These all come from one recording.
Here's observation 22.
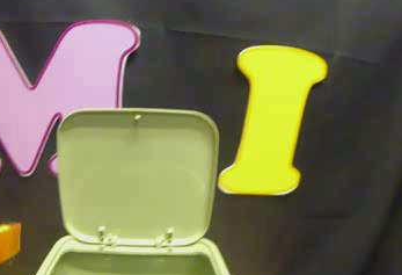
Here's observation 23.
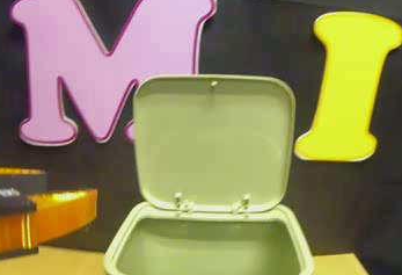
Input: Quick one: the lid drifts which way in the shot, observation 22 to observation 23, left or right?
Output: right
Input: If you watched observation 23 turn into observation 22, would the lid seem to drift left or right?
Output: left
